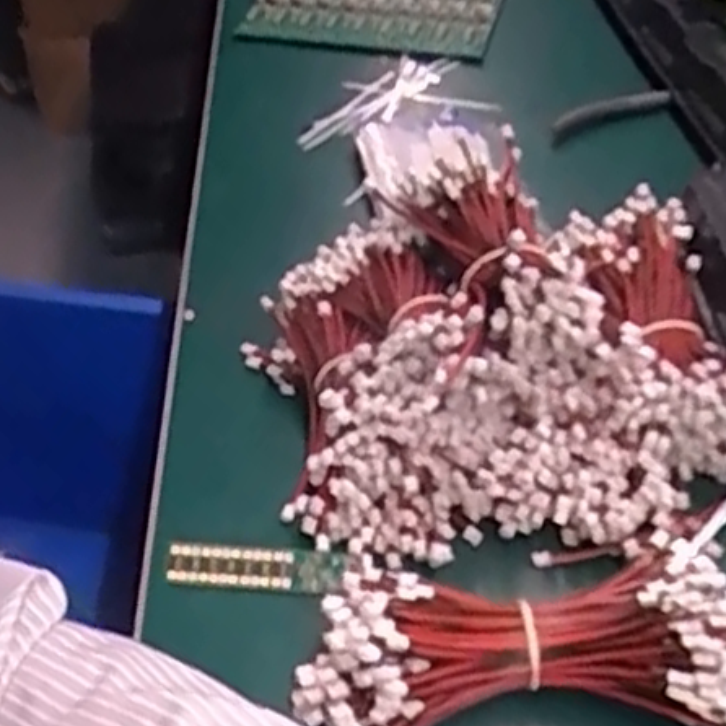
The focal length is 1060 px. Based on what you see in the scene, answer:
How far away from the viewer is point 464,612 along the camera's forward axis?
1.333ft

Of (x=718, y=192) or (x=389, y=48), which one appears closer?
(x=718, y=192)

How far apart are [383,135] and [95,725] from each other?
1.505 ft

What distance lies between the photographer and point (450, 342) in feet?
1.452

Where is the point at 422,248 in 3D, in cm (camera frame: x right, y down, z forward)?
(3.0, -5.7, 53.1)

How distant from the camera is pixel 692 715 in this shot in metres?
0.385

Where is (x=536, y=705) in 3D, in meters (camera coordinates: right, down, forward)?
(0.070, 0.138, 0.426)

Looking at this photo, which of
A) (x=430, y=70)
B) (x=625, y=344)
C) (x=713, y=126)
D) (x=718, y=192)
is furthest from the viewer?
(x=430, y=70)

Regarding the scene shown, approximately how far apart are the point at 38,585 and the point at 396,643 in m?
0.136

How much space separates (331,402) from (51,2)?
5.039 ft

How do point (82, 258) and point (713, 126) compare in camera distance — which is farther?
point (82, 258)

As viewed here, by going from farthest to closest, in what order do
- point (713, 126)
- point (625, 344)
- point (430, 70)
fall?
point (430, 70) → point (713, 126) → point (625, 344)

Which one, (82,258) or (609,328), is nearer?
(609,328)

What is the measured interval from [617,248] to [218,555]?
26.0 centimetres

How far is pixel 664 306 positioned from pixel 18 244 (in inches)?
64.20

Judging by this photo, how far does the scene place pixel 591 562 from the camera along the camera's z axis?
0.459 metres

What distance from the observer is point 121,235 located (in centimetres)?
141.8

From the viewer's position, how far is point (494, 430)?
0.470 m

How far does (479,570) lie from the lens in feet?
1.528

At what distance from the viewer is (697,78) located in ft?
2.375

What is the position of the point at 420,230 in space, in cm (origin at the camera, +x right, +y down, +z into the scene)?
(2.9, -6.6, 53.2)

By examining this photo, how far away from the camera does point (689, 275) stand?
21.56 inches

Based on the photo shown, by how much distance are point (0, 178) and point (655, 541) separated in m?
1.766
